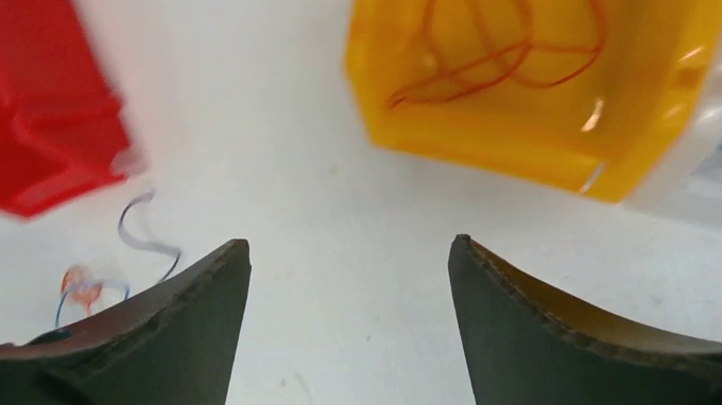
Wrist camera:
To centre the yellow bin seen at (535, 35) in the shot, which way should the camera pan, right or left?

right

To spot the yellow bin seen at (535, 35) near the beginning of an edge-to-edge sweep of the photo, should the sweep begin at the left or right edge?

right

